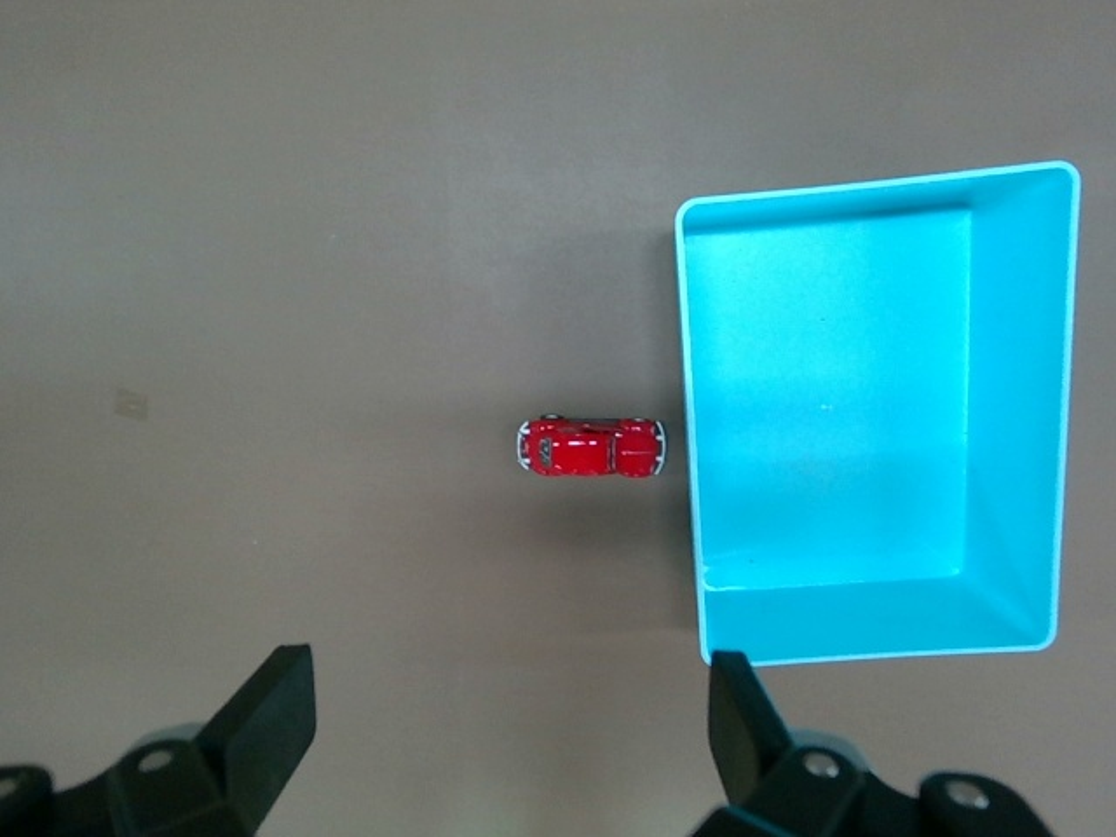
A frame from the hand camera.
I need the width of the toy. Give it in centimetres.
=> Approx. 4 cm
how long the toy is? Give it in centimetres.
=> Approx. 11 cm
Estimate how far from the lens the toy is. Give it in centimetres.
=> Approx. 51 cm
